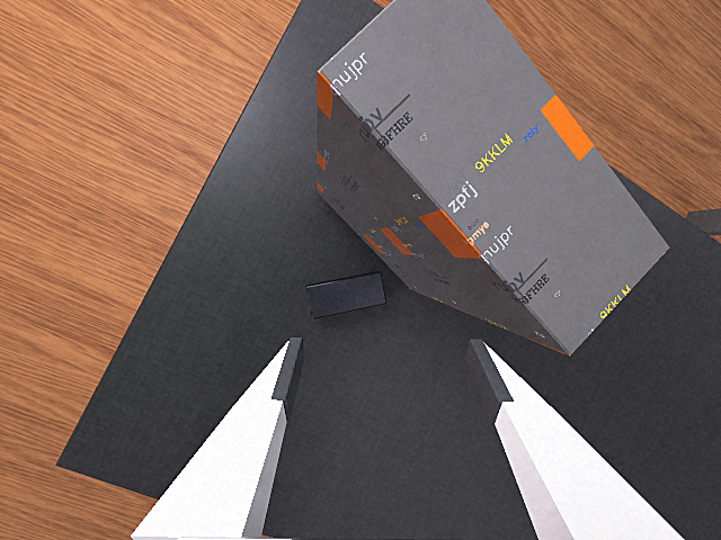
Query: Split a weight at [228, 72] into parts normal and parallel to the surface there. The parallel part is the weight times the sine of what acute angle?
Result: 0°
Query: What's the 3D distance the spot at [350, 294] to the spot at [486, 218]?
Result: 7.1 inches
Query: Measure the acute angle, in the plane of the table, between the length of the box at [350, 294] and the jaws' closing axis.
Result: 11°
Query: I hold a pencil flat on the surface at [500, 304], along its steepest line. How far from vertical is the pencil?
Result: 0°
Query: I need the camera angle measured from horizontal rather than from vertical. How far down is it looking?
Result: 81°
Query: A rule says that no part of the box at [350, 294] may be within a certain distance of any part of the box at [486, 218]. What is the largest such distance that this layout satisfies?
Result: 0.4 inches
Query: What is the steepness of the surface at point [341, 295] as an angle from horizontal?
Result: 0°
